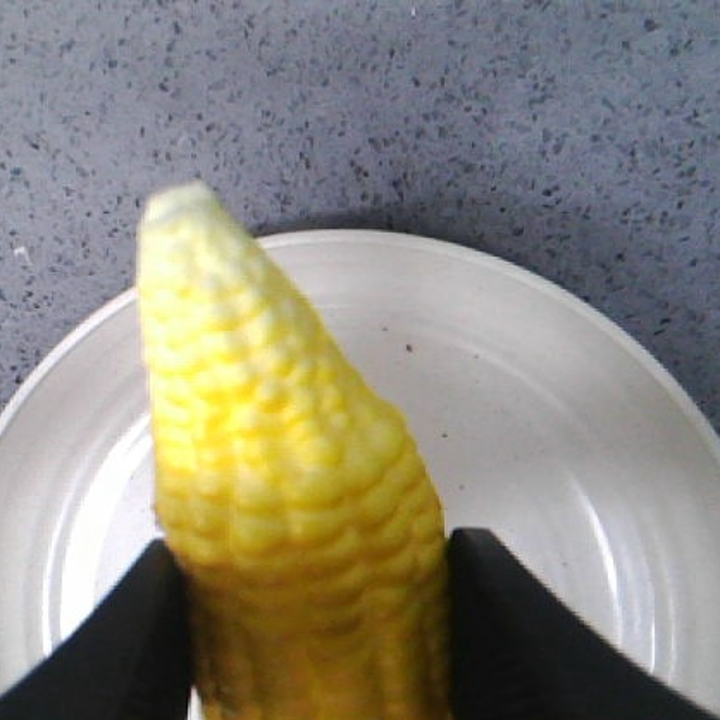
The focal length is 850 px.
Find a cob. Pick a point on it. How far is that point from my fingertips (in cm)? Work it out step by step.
Where the fingertips would meet: at (319, 591), depth ≈ 12.0 cm
Cob: at (297, 503), depth ≈ 9.8 cm
Forward = object depth − fingertip depth = 9.8 − 12.0 = -2.2 cm
Right of the fingertips ≈ -0.3 cm
Down from the fingertips ≈ -1.6 cm
Straight-line distance = √(forward² + right² + down²) = √((-2.2)² + (-0.3)² + (-1.6)²) = 2.7 cm
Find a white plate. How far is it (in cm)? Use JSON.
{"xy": [562, 443], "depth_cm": 20.9}
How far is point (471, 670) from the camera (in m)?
0.10
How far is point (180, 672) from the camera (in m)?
0.10
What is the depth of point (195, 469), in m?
0.10
